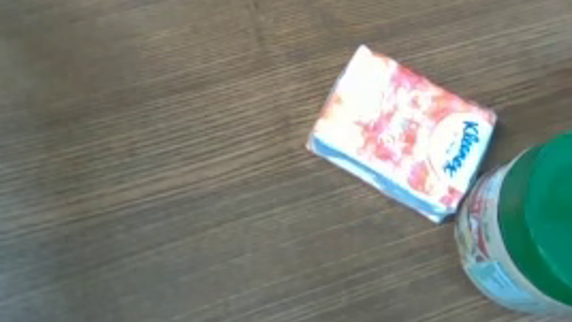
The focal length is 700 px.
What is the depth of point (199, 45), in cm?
35.3
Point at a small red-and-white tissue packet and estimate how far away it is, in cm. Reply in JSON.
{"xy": [398, 131], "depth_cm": 31.5}
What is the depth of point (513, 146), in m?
0.344
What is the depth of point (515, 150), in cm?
34.3
